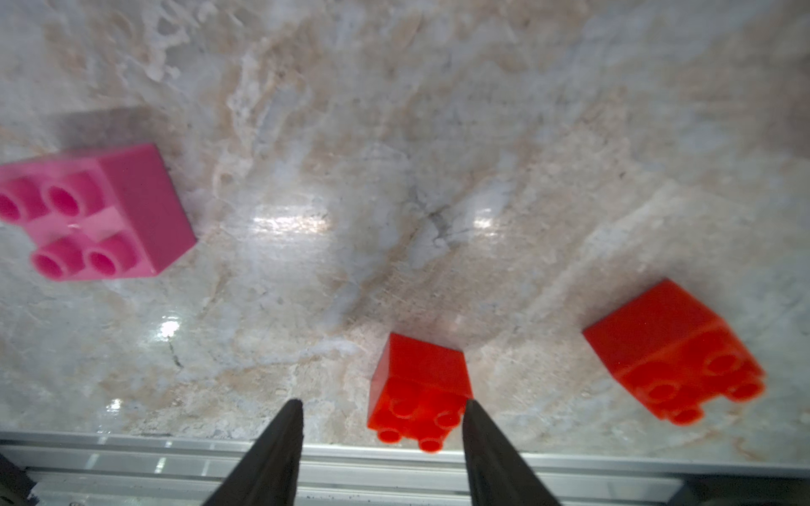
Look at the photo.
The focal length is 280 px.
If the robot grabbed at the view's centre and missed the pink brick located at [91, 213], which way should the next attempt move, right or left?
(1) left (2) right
1
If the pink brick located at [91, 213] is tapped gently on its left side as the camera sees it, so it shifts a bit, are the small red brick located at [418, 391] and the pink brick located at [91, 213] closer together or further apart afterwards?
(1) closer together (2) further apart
1
